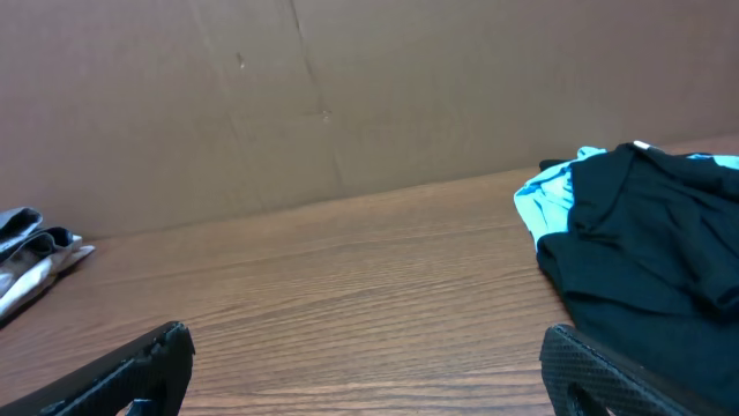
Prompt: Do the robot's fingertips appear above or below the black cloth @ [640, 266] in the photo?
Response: below

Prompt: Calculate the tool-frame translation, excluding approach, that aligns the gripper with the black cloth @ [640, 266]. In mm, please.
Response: 235 right / 109 down

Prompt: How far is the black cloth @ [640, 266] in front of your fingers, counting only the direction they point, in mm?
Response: 200

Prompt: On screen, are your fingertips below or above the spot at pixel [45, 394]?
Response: above

